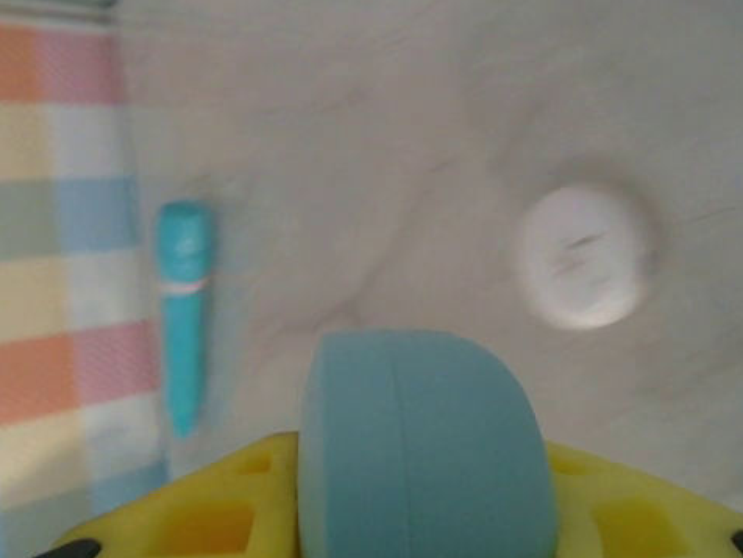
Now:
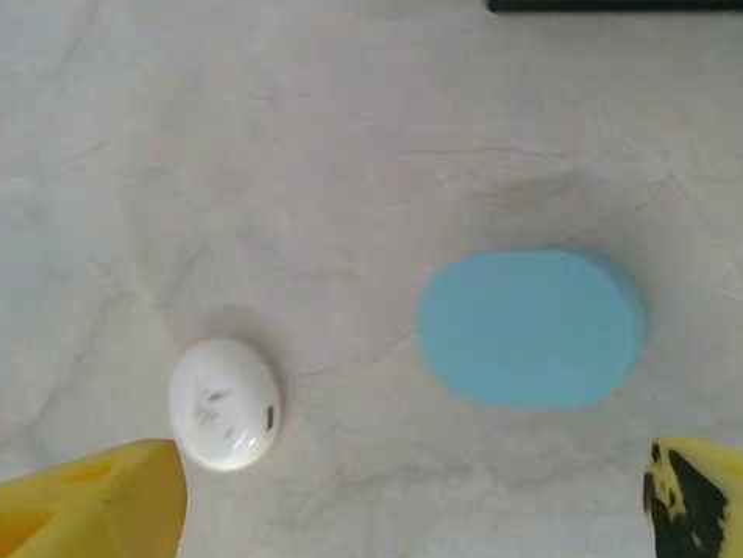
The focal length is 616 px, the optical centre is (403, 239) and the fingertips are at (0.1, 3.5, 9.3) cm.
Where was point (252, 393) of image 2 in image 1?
[618, 240]
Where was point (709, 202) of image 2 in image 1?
out of view
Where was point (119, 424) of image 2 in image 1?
[445, 292]
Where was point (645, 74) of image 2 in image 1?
out of view
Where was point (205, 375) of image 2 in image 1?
[566, 222]
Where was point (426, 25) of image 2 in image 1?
out of view
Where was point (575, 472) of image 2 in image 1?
out of view
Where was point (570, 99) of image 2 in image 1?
out of view
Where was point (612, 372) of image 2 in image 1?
out of view
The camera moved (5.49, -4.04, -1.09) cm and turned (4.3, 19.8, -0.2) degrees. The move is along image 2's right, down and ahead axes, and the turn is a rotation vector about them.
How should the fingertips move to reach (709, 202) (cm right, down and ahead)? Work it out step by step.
Same point in image 1: out of view, so can't triangulate
Depth ≈ 15.4 cm
Right of the camera = (x - centre x) * depth / focal length = (709 - 403) * 15.4 / 616 = 7.7 cm
Down from the camera = (y - centre y) * depth / focal length = (202 - 239) * 15.4 / 616 = -0.9 cm
Offset = (right, down, depth) - fingertips = (7.7, -0.9, 15.4) - (0.1, 3.5, 9.3) = (7.6, -4.4, 6.1) cm
Between the fingers? no
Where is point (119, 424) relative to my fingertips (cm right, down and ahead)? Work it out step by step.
Same point in image 1: (445, 292)
Lens distortion: small
Corrected for the turn = (445, 292) rotated by (-4.3, -19.8, 0.2) degrees = (226, 342)
Parallax in x = 226 - 119 = 107 px
Pixels from centre = 226 - 403 = -177 px
Depth = (focal length * move right - pixels from centre * move ahead) / parallax = (616 * 5.49 - (-177) * (-1.09)) / 107 = (3381.84 - 192.93) / 107 = 3188.91 / 107 = 29.8 cm
Right of the camera ≈ -13.9 cm
Down from the camera ≈ 9.0 cm
Offset = (right, down, depth) - fingertips = (-13.9, 9.0, 29.8) - (0.1, 3.5, 9.3) = (-14.0, 5.5, 20.5) cm
Between the fingers? no
